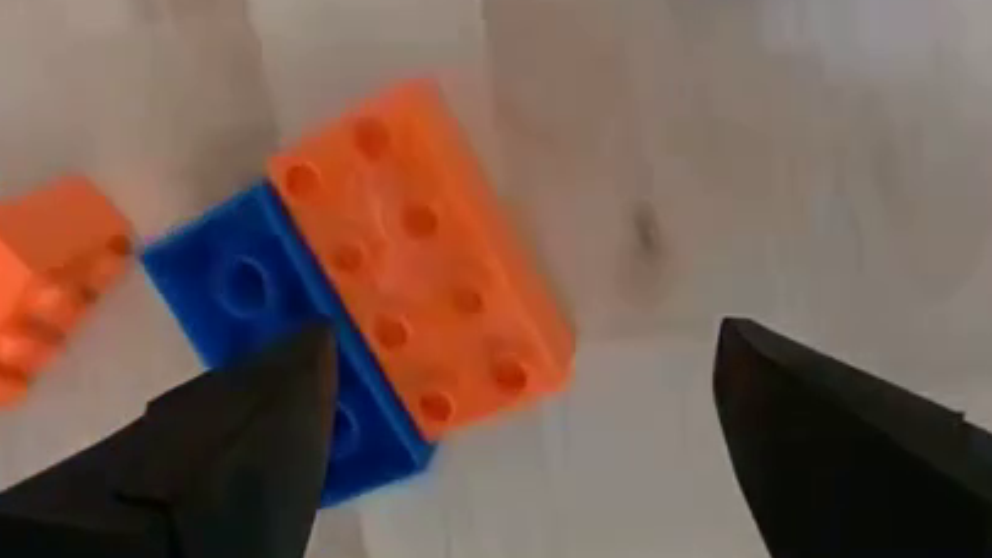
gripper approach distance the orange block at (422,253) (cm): 3.5
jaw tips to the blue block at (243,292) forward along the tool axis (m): 0.041
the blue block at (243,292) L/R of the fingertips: left
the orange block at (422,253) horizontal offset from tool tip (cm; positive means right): -1.8
